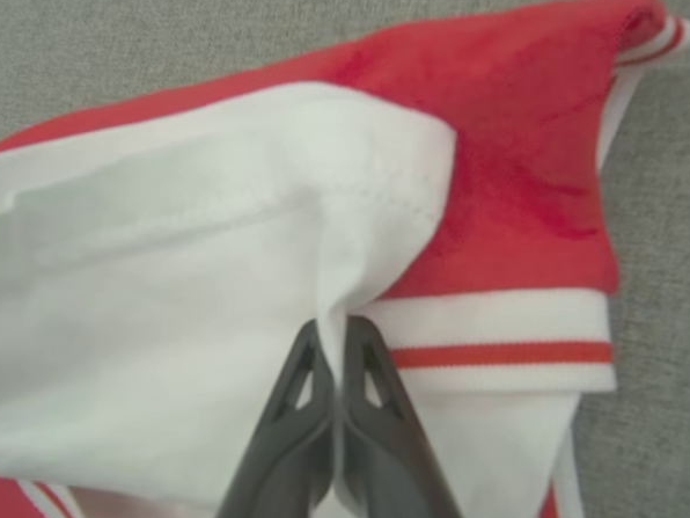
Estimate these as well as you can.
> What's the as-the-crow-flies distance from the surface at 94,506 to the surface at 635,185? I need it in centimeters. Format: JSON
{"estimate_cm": 13}
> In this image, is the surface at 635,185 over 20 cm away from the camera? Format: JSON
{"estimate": false}
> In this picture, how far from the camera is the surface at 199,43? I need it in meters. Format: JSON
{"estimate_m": 0.17}
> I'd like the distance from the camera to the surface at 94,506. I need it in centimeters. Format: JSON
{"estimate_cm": 12}
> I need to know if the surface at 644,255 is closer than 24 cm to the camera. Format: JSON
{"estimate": true}
